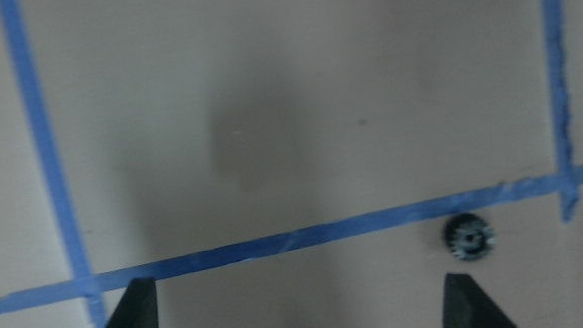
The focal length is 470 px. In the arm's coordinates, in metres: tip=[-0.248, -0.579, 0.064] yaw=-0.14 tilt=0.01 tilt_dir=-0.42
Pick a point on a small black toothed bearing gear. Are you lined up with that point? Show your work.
Small black toothed bearing gear: pixel (468, 237)
Spot straight below the gripper: (285, 216)
Offset right in the image ~ 0.091 m
Offset up in the image ~ -0.012 m
Image right, in the arm's axes = (cos(yaw), sin(yaw)) = (cos(-0.14), sin(-0.14)) = (0.990, -0.140)
Image up, in the arm's axes = (-sin(yaw), cos(yaw)) = (0.140, 0.990)
Move = offset right * image right + offset up * image up = 0.091 * (0.990, -0.140) + (-0.012) * (0.140, 0.990) = (0.088, -0.025) m
Target = tip + move = (-0.248, -0.579) + (0.088, -0.025) = (-0.160, -0.604) m
Length of the move = sqrt(0.088**2 + (-0.025)**2) = 0.091 m
Lined up (within 0.02 m)? 0.091 >= 0.02, so no
